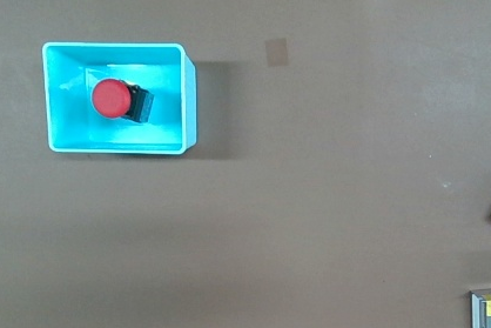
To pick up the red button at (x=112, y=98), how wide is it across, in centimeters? Roughly 3.8 centimeters
